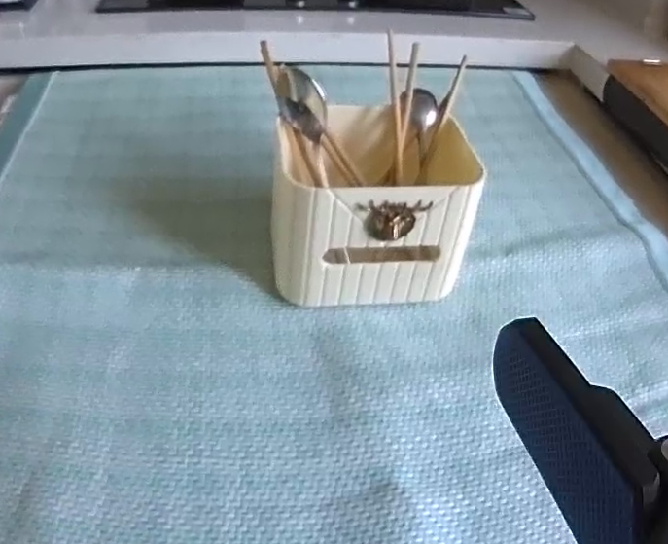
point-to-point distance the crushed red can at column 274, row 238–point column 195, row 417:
Crushed red can not visible
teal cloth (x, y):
column 224, row 431
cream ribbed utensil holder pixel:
column 377, row 231
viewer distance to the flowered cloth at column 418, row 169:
Not visible
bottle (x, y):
Not in the image
